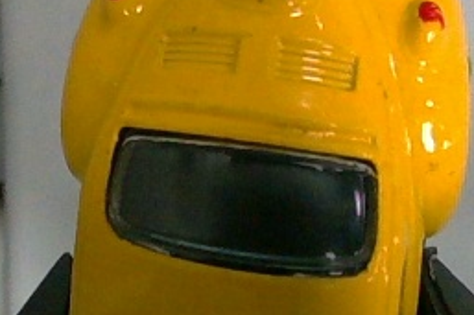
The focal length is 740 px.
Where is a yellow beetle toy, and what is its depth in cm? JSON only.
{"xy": [260, 264], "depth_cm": 7.0}
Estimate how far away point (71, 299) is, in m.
0.079
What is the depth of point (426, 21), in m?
0.079
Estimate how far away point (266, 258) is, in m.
0.070
